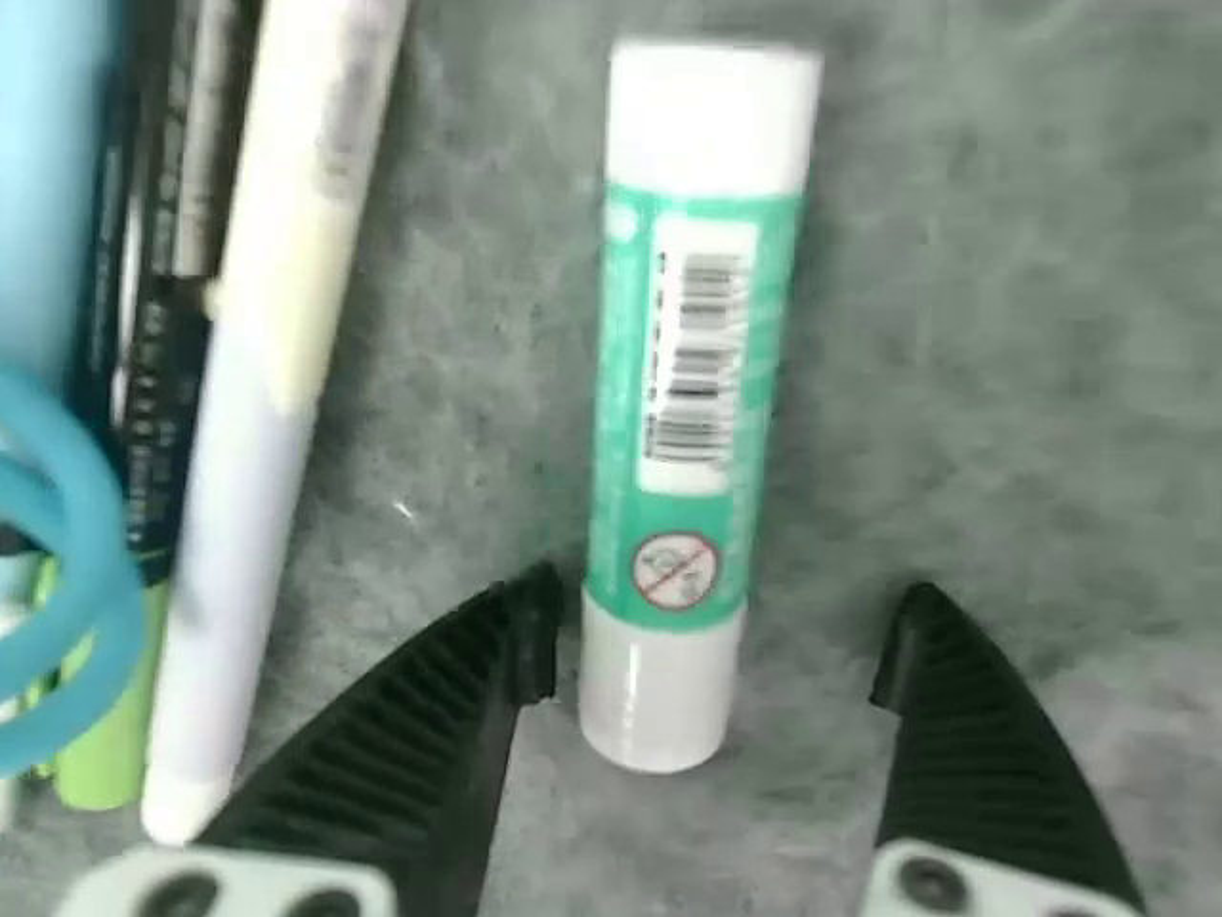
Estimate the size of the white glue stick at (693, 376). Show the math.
Real span ≈ 8.6 cm
Edge pixels: (665, 773), (717, 43)
Span in pixels = √((717 - 665)² + (773 - 43)²) = 732 px
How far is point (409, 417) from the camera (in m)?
0.10
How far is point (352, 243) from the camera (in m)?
0.09
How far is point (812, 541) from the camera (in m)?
0.11
